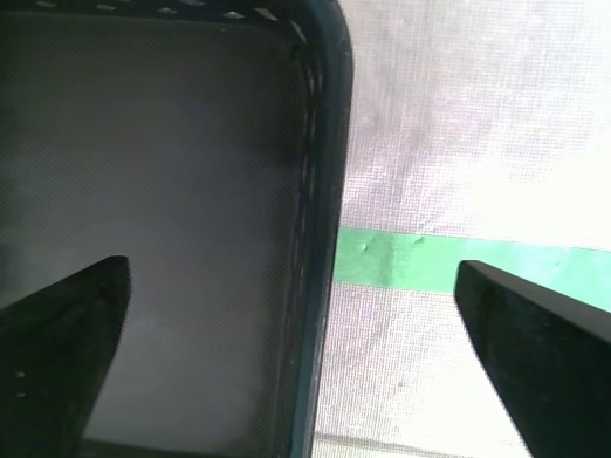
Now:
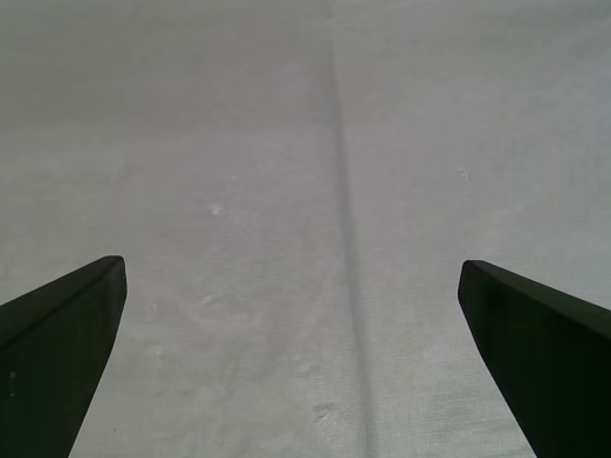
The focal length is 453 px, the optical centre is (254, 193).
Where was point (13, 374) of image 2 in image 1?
on the gripper
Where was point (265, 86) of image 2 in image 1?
out of view
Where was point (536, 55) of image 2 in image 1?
out of view
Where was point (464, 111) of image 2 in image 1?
out of view
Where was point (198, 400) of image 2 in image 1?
out of view
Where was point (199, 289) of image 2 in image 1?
out of view
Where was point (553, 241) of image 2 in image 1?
out of view
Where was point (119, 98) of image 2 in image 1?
out of view
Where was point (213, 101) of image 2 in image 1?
out of view
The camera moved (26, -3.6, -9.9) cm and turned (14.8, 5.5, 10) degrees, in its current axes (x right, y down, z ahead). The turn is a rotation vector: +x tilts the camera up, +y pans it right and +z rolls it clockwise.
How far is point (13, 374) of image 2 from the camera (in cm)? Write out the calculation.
Same point in image 1: it moves with the camera, so can't triangulate
Depth ≈ 6.4 cm
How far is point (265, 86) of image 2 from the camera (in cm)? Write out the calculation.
Same point in image 1: out of view, so can't triangulate
Depth ≈ 25.3 cm
